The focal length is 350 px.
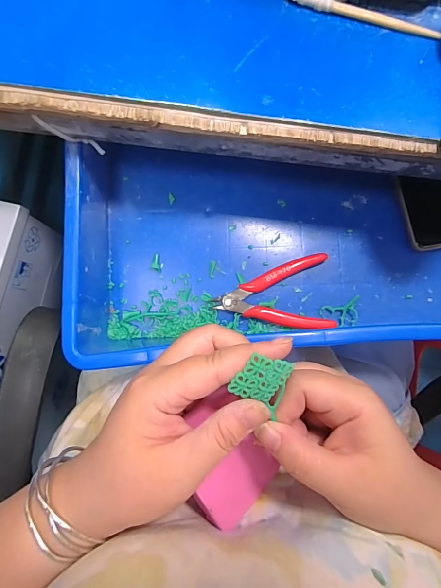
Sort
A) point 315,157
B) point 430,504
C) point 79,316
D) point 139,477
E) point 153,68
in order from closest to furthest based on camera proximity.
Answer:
point 139,477
point 430,504
point 153,68
point 315,157
point 79,316

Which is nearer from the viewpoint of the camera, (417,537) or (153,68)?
(417,537)

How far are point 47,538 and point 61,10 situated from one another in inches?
12.83

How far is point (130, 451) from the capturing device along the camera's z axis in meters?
0.171

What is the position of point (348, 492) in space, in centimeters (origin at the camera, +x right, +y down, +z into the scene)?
(6.4, 9.8, 17.9)

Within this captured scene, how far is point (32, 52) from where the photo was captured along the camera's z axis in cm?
22.9

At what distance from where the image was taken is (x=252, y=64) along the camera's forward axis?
0.231 metres

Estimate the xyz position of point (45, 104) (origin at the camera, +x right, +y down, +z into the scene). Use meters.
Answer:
(-0.119, -0.130, 0.231)

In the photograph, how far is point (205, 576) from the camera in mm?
165

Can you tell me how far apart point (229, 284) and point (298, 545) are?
22.5cm

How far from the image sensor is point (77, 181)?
0.939 feet

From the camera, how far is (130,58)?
0.752ft

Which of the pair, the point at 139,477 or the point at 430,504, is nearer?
the point at 139,477

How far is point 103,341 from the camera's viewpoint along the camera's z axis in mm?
343

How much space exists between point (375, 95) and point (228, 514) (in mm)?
290

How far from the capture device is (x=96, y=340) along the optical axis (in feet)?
1.072

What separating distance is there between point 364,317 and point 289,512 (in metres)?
0.200

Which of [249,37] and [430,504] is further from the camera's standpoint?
[249,37]

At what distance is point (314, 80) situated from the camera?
231 mm

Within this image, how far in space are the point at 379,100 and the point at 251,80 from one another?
8.9 centimetres

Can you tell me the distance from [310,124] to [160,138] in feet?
0.373

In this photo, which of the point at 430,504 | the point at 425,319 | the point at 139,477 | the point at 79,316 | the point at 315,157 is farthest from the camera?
the point at 425,319

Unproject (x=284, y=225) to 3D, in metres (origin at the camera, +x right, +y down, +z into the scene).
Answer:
(0.067, -0.073, 0.360)
